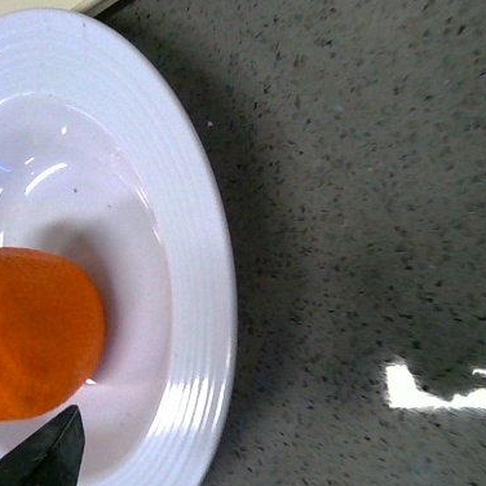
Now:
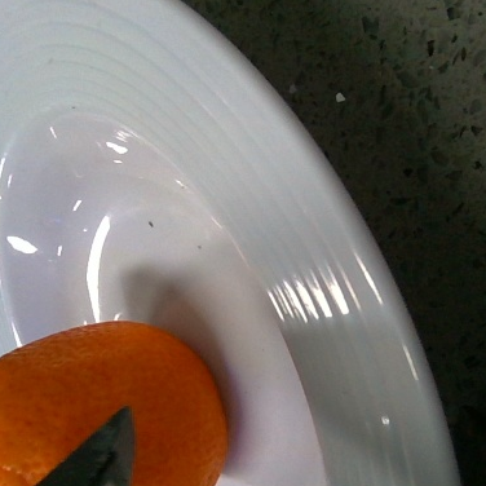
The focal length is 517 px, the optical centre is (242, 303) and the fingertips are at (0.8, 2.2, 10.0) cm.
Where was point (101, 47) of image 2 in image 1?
[86, 64]
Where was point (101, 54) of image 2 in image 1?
[85, 68]
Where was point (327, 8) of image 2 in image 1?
[210, 77]
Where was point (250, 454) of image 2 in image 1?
[120, 355]
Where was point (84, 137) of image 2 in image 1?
[50, 117]
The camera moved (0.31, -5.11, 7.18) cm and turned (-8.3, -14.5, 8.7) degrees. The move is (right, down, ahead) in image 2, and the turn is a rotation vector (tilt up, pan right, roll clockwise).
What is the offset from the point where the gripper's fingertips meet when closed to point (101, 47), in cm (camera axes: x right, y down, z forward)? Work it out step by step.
In image 1: (86, 64)
Lens distortion: small
Without the rotation = (86, 64) rotated by (8.3, 14.5, -8.7) degrees = (174, 0)
Shift in x = 174 − 101 = 73 px
Pixels from centre = 174 − 242 = -68 px
Depth = (focal length × move right − pixels from centre × move ahead) / shift = (517 × 0.31 − (-68) × 7.18) / 73 = (160.27 − (-488.24)) / 73 = 648.51 / 73 = 8.9 cm
Right of the camera = (x − centre x) × depth / focal length = (101 − 242) × 8.9 / 517 = -2.4 cm
Down from the camera = (y − centre y) × depth / focal length = (47 − 303) × 8.9 / 517 = -4.4 cm
From the fingertips = (right, down, depth) − fingertips = (-2.4, -4.4, 8.9) − (0.8, 2.2, 10.0) = (-3.2, -6.6, -1.1) cm
Between the fingers? no
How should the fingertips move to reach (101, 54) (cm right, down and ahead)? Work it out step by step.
In image 1: (85, 68)
Lens distortion: small
Without the rotation = (85, 68) rotated by (8.3, 14.5, -8.7) degrees = (174, 5)
Shift in x = 174 − 101 = 73 px
Pixels from centre = 174 − 242 = -68 px
Depth = (focal length × move right − pixels from centre × move ahead) / shift = (517 × 0.31 − (-68) × 7.18) / 73 = (160.27 − (-488.24)) / 73 = 648.51 / 73 = 8.9 cm
Right of the camera = (x − centre x) × depth / focal length = (101 − 242) × 8.9 / 517 = -2.4 cm
Down from the camera = (y − centre y) × depth / focal length = (54 − 303) × 8.9 / 517 = -4.3 cm
From the fingertips = (right, down, depth) − fingertips = (-2.4, -4.3, 8.9) − (0.8, 2.2, 10.0) = (-3.2, -6.5, -1.1) cm
Between the fingers? no
